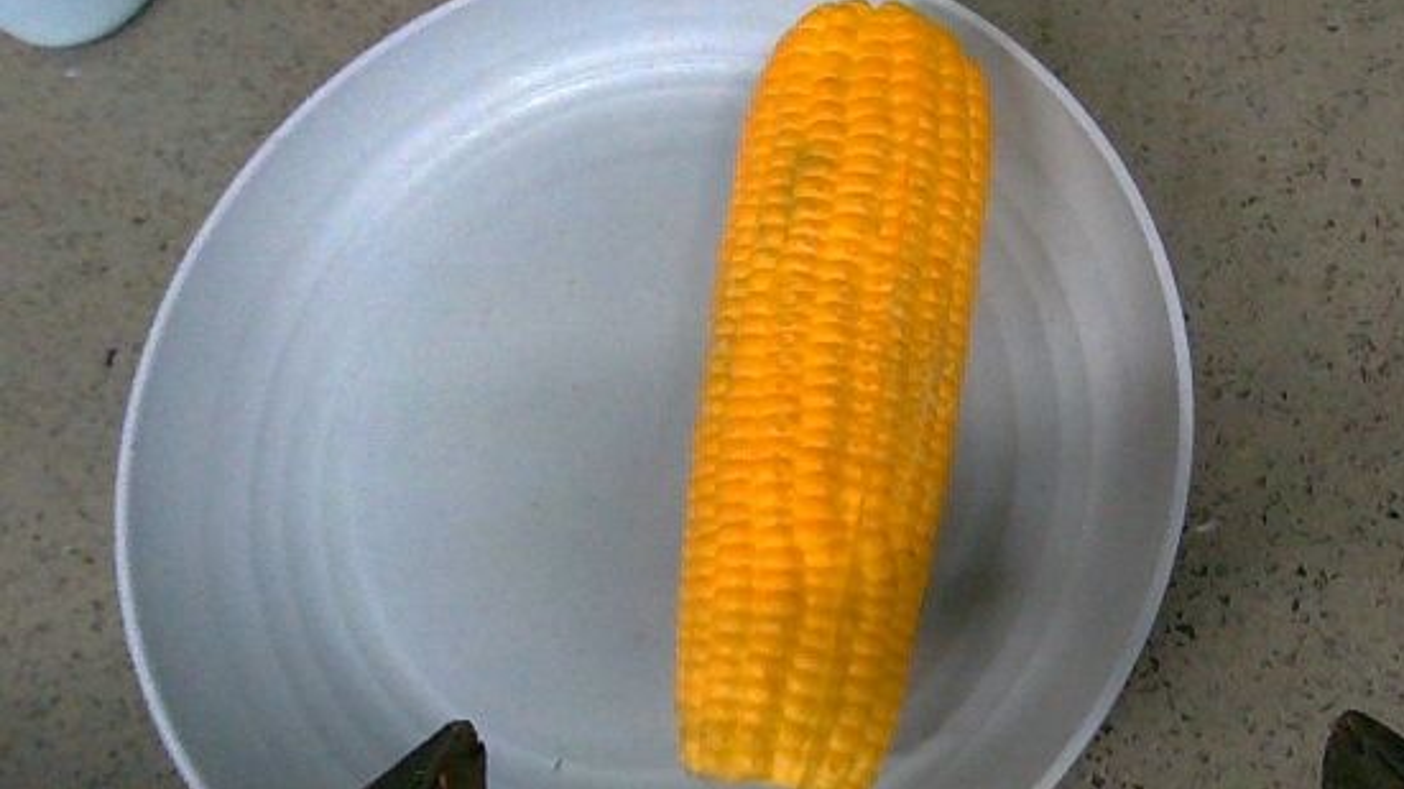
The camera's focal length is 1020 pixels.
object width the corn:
4.6 centimetres.
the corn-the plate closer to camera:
The corn.
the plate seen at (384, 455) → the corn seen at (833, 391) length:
12.0 centimetres.
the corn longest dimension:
14.6 centimetres.
